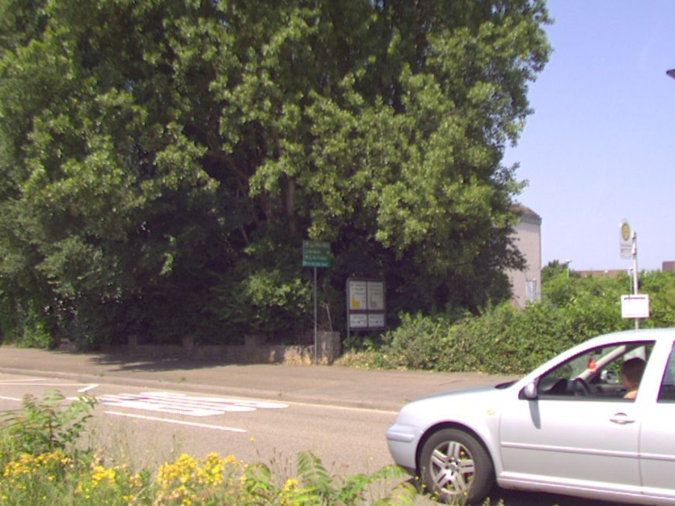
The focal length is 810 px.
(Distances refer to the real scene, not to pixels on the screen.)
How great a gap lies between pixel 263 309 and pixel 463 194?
21.1 feet

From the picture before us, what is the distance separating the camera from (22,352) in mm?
31265

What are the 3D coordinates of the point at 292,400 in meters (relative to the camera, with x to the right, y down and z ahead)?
(-0.85, 2.70, 15.03)

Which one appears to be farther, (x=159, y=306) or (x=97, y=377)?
(x=159, y=306)

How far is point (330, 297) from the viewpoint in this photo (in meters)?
22.3

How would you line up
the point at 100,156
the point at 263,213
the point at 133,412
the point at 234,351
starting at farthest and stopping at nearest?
the point at 263,213, the point at 234,351, the point at 100,156, the point at 133,412

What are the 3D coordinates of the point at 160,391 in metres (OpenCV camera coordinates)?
(-3.88, 2.96, 17.63)

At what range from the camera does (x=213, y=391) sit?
1652 cm

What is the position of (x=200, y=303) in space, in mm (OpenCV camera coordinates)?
(-4098, 1486, 24206)

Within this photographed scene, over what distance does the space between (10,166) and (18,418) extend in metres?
13.4

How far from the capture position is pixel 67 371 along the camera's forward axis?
72.2ft

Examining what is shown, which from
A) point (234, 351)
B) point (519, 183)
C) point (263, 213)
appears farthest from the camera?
point (263, 213)

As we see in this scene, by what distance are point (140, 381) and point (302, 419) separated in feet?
24.5

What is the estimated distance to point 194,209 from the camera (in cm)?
2168

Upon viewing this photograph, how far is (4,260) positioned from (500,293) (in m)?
20.0

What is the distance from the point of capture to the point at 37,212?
23.1 meters

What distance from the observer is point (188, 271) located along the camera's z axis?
2324cm

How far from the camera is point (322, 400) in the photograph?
14.6 m

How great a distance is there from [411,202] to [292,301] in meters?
4.81

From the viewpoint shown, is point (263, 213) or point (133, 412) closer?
point (133, 412)

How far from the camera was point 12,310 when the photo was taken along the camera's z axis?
32811 millimetres

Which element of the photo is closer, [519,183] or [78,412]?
[78,412]

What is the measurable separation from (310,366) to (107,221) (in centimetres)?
675
